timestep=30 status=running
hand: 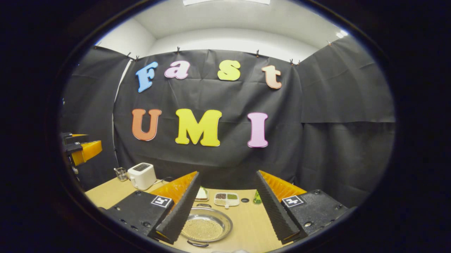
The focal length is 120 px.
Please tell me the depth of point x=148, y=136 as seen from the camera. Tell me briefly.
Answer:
The camera is 740 mm from point x=148, y=136.
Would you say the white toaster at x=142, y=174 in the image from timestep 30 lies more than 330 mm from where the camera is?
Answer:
yes
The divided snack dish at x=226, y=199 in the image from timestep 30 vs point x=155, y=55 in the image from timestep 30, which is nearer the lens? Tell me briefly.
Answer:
Looks like the divided snack dish at x=226, y=199 in the image from timestep 30.
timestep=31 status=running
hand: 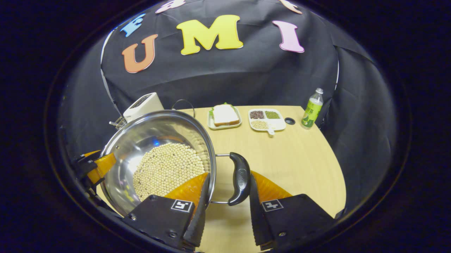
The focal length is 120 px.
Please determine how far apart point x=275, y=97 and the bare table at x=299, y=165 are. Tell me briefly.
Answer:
About 542 mm, straight-line.
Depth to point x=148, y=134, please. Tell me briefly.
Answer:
That's 228 mm.
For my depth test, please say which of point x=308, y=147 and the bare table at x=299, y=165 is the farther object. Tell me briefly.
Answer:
Point x=308, y=147, I'd say.
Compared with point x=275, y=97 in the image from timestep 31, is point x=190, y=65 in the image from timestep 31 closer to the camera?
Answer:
yes
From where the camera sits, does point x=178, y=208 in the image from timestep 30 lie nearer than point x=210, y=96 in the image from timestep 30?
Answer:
yes
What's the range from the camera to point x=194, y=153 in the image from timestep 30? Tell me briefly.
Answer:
Maybe 837 mm.
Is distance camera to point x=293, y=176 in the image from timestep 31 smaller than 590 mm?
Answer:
yes
